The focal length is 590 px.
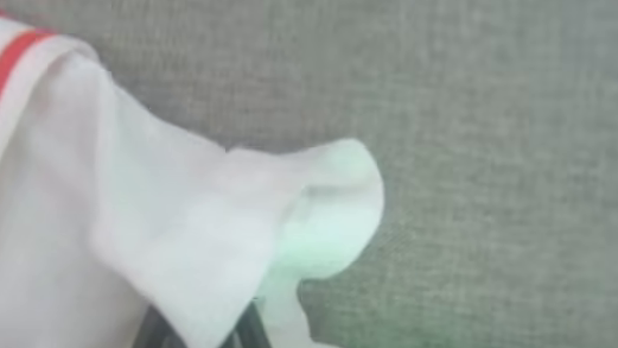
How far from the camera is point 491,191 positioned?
13.0 centimetres

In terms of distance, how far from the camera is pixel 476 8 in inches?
5.54

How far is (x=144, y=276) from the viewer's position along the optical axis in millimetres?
87

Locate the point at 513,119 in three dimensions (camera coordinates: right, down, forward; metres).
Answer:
(0.042, -0.011, 0.135)

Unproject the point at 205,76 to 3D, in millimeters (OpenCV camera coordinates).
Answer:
(-22, -21, 125)

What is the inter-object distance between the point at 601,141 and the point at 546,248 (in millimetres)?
27

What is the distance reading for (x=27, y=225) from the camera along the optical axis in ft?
0.326

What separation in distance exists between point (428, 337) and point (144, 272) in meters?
0.062

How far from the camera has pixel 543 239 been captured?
130mm

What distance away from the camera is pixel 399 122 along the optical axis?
5.11 inches

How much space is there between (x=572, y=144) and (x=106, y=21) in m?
0.103

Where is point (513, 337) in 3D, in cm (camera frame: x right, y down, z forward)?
(3.9, 3.3, 12.5)

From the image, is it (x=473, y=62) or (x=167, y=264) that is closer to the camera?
(x=167, y=264)

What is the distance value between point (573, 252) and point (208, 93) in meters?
0.081

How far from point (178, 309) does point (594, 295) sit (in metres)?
0.088

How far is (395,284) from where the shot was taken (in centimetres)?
12.3

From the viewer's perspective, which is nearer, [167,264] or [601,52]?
[167,264]

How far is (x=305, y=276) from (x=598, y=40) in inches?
3.37

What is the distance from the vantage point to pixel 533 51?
14.1 cm

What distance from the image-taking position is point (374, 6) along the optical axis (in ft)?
0.445
